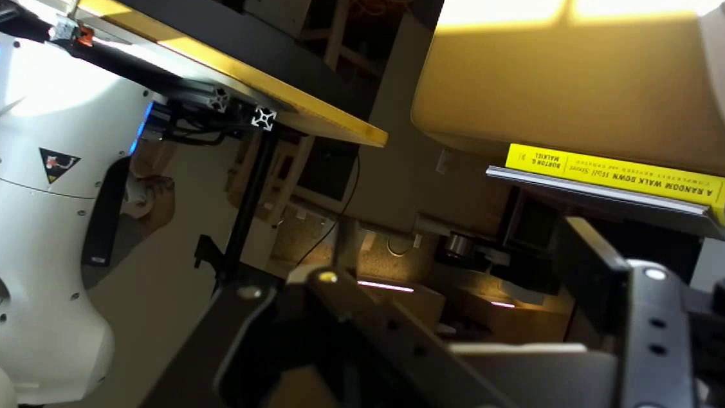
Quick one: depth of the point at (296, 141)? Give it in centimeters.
206.0 cm

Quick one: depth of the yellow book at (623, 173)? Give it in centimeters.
45.1 cm

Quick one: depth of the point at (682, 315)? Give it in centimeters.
9.8 cm

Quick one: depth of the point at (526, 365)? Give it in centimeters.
9.3 cm

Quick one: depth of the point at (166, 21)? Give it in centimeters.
46.3 cm

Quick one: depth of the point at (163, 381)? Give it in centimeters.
8.7 cm

